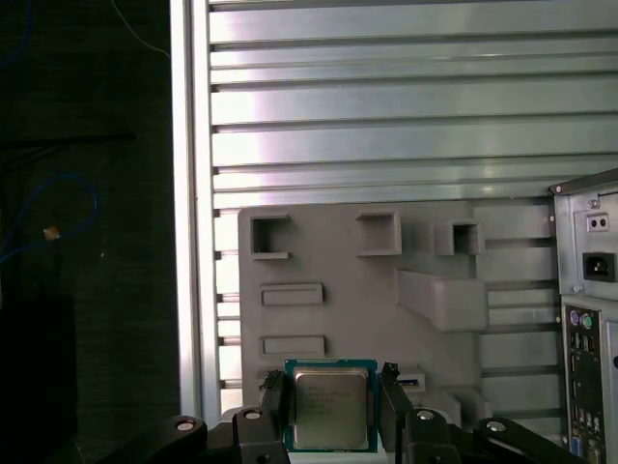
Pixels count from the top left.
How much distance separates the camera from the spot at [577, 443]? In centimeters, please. 33 cm
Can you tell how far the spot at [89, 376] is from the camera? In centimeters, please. 120 cm
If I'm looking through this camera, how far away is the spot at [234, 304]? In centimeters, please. 36 cm
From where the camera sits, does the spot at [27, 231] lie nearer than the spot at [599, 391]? No
